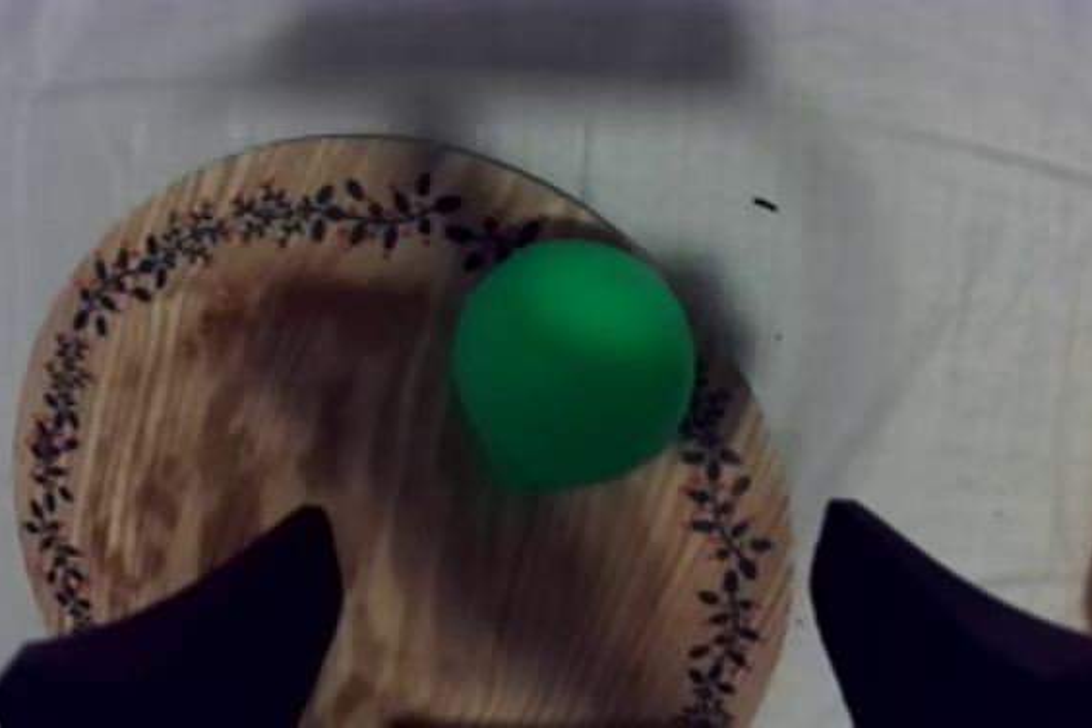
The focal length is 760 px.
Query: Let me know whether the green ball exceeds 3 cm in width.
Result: Yep
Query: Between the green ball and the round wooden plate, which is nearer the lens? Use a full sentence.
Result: Of the round wooden plate and the green ball, the lower depth value goes to the green ball.
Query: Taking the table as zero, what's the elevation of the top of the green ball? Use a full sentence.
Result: The top of the green ball is 6.8 cm above the table.
